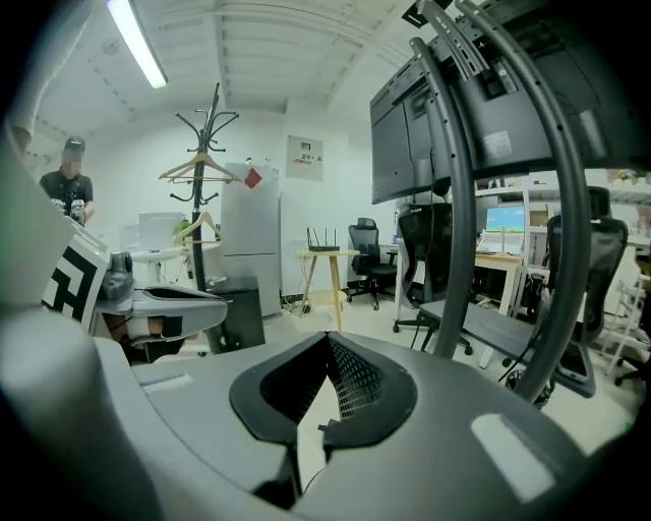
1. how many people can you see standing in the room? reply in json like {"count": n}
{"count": 1}
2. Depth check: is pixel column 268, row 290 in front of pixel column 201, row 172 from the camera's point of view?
no
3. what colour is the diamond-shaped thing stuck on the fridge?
red
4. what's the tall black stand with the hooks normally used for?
hanging coats and clothes
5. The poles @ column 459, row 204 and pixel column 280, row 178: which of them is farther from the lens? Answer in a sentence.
Pixel column 280, row 178 is further.
